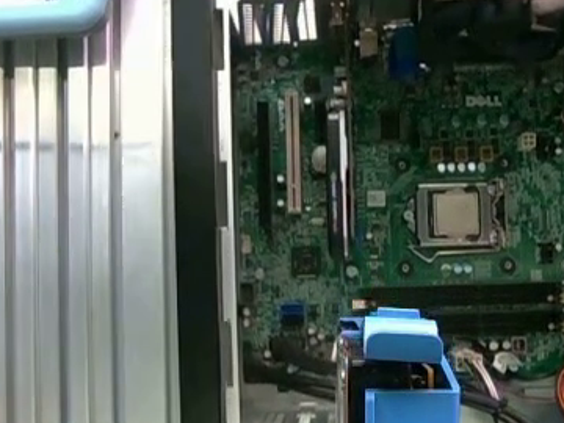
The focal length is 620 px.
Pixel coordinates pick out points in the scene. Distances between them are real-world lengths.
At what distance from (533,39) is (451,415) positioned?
317 millimetres

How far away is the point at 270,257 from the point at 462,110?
17.6 centimetres

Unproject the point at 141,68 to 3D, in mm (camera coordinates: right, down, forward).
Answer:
(-103, -106, 493)

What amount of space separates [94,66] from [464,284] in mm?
319

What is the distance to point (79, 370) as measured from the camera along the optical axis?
46.7cm

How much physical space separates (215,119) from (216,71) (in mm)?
24

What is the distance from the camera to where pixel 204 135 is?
0.303 metres

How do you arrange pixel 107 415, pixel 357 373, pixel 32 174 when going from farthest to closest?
1. pixel 32 174
2. pixel 107 415
3. pixel 357 373

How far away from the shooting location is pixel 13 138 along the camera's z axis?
1.621 feet

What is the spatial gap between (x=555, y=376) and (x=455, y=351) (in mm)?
82

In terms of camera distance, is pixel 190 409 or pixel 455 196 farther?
pixel 455 196

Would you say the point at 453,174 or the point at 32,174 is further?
the point at 32,174

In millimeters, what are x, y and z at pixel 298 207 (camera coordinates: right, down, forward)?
(12, -2, 439)

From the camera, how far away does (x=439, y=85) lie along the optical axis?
457 millimetres

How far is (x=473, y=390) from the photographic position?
1.208ft

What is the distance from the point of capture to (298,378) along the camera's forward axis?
1.236ft

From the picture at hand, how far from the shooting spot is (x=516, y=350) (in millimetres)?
415

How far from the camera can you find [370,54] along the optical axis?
0.441 m

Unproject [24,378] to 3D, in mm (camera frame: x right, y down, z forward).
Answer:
(-190, 124, 470)

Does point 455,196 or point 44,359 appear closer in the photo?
point 455,196

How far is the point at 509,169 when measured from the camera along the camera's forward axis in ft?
1.448

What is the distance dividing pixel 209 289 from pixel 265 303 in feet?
0.504

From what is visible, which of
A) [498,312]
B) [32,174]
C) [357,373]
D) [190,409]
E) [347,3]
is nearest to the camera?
[357,373]
